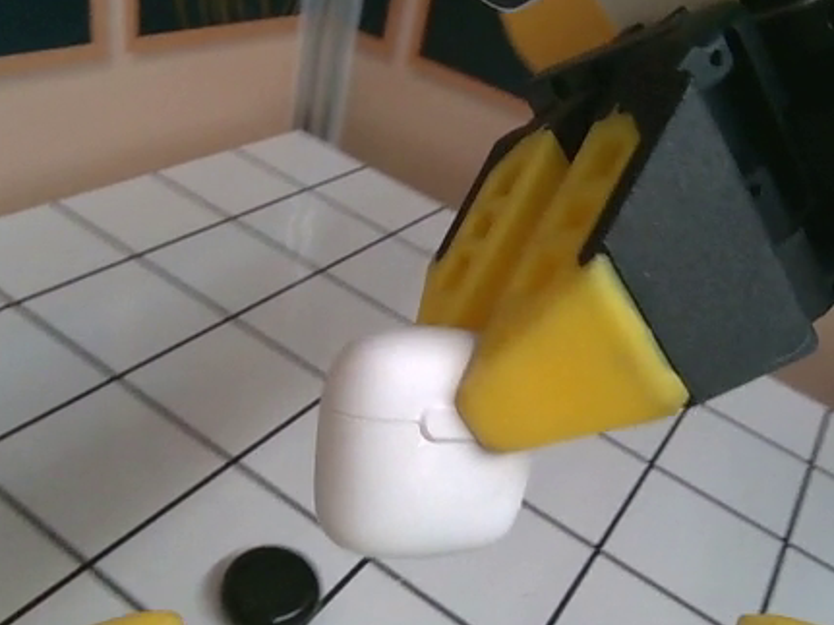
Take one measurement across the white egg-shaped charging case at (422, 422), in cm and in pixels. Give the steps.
Actual size ≈ 4.3 cm
Edges: (422, 327), (422, 554)
Size in pixels = 554 - 327 = 227 px
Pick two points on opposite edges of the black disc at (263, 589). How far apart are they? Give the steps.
Actual size ≈ 4.6 cm
Edges: (226, 577), (316, 607)
Size in pixels = sqrt((316 - 226)^2 + (607 - 577)^2) = 95 px
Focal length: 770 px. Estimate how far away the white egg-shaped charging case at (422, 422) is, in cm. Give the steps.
Distance = focal length * actual size / size in pixels = 770 * 4.3 / 227 = 14.6 cm
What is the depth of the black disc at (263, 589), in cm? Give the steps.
Distance = focal length * actual size / size in pixels = 770 * 4.6 / 95 = 37.3 cm
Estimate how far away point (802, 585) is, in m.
0.480
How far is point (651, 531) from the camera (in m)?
0.485
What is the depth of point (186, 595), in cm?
37.6
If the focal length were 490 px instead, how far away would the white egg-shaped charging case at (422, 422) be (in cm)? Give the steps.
Distance = focal length * actual size / size in pixels = 490 * 4.3 / 227 = 9.3 cm
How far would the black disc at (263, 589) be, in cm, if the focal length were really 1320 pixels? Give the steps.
Distance = focal length * actual size / size in pixels = 1320 * 4.6 / 95 = 63.9 cm
